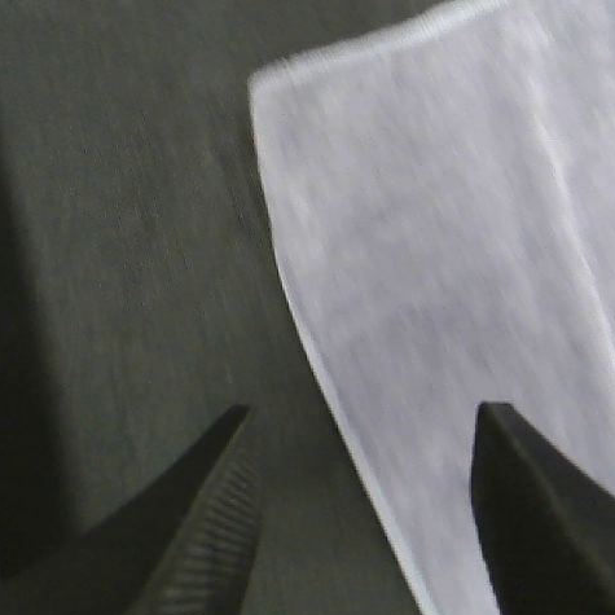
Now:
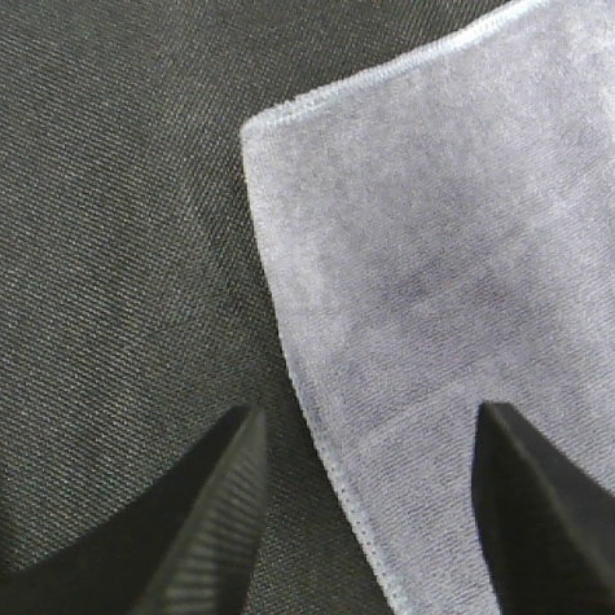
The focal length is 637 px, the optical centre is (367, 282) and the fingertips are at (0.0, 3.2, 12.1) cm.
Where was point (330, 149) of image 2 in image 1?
[320, 108]
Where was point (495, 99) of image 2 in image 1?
[446, 79]
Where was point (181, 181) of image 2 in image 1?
[201, 125]
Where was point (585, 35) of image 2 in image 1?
[516, 32]
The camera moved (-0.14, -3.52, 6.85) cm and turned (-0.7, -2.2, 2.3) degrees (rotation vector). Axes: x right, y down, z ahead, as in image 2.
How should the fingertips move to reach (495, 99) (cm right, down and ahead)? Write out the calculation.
Match in image 1: (446, 79)
Lens distortion: small
Without the rotation = (446, 79) rotated by (0.7, 2.2, -2.3) degrees = (463, 66)
Shift in y = 66 - 99 = -33 px
Pixels from centre = 66 - 282 = -216 px
Depth = (focal length * move down - pixels from centre * move ahead) / shift = (637 * (-3.52) - (-216) * 6.85) / (-33) = (-2242.24 - (-1479.6)) / (-33) = -762.64 / (-33) = 23.1 cm
Right of the camera = (x - centre x) * depth / focal length = (495 - 367) * 23.1 / 637 = 4.6 cm
Down from the camera = (y - centre y) * depth / focal length = (99 - 282) * 23.1 / 637 = -6.6 cm
Offset = (right, down, depth) - fingertips = (4.6, -6.6, 23.1) - (0.0, 3.2, 12.1) = (4.6, -9.8, 11.0) cm
Between the fingers? no
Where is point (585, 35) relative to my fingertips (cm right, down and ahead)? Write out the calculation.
Match in image 1: (516, 32)
Lens distortion: small
Without the rotation = (516, 32) rotated by (0.7, 2.2, -2.3) degrees = (532, 14)
Shift in x = 532 - 585 = -53 px
Pixels from centre = 532 - 367 = 165 px
Depth = (focal length * move right - pixels from centre * move ahead) / shift = (637 * (-0.14) - 165 * 6.85) / (-53) = (-89.18 - 1130.25) / (-53) = -1219.43 / (-53) = 23.0 cm
Right of the camera = (x - centre x) * depth / focal length = (585 - 367) * 23.0 / 637 = 7.9 cm
Down from the camera = (y - centre y) * depth / focal length = (35 - 282) * 23.0 / 637 = -8.9 cm
Offset = (right, down, depth) - fingertips = (7.9, -8.9, 23.0) - (0.0, 3.2, 12.1) = (7.9, -12.1, 10.9) cm
Between the fingers? no
